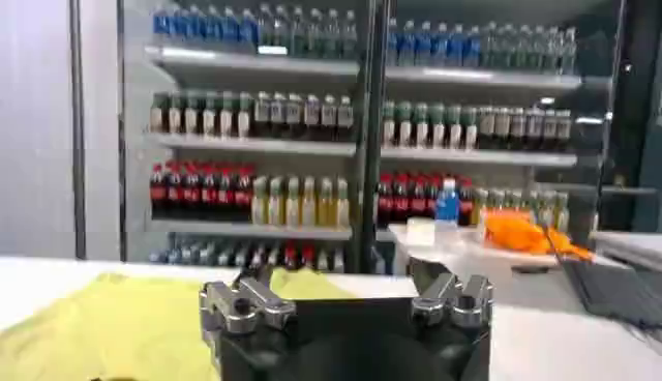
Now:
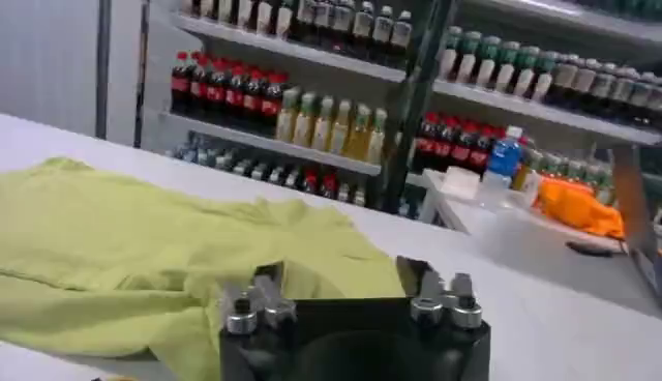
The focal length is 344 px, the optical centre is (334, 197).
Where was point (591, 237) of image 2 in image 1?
[534, 257]
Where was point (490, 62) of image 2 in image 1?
[424, 125]
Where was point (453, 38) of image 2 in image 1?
[389, 111]
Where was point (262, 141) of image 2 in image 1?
[240, 228]
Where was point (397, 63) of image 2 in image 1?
[347, 140]
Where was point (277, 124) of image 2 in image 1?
[252, 211]
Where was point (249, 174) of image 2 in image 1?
[233, 261]
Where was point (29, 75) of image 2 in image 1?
[7, 207]
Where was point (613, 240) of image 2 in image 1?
[553, 256]
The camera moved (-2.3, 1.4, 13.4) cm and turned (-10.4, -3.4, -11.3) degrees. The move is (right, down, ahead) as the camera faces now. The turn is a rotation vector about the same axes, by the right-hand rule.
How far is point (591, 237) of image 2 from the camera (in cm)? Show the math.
In image 1: (534, 257)
Lens distortion: small
Without the rotation = (534, 257) rotated by (10.4, 3.4, 11.3) degrees = (547, 236)
Shift in x = 547 - 591 = -44 px
Pixels from centre = 547 - 334 = 213 px
Depth = (focal length · move right - pixels from centre · move ahead) / shift = (344 · (-2.3) - 213 · 13.4) / (-44) = (-791.2 - 2854.2) / (-44) = -3645.4 / (-44) = 82.9 cm
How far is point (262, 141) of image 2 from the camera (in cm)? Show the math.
In image 1: (240, 228)
Lens distortion: small
Without the rotation = (240, 228) rotated by (10.4, 3.4, 11.3) degrees = (263, 149)
Shift in y = 149 - 141 = 8 px, too small to triangulate
Depth ≈ 130.3 cm
